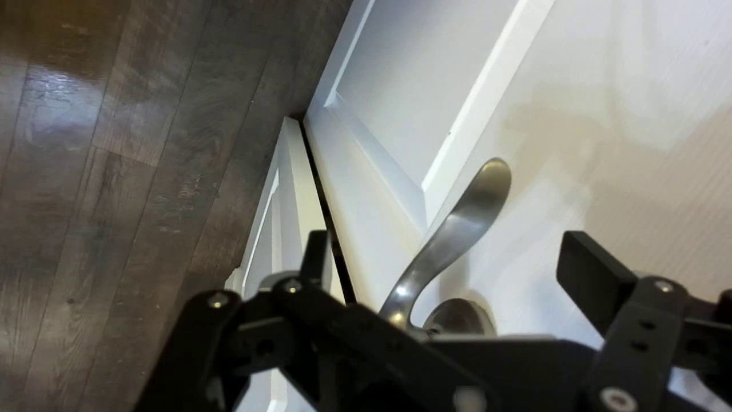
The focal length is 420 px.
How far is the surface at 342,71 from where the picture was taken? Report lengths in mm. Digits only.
841
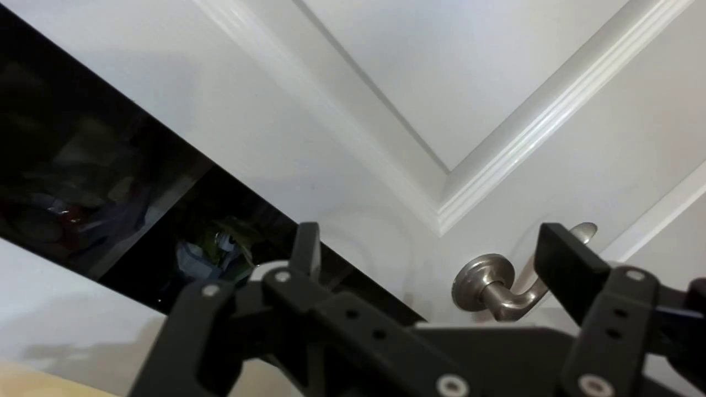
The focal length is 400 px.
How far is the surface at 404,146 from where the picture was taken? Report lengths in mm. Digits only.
313
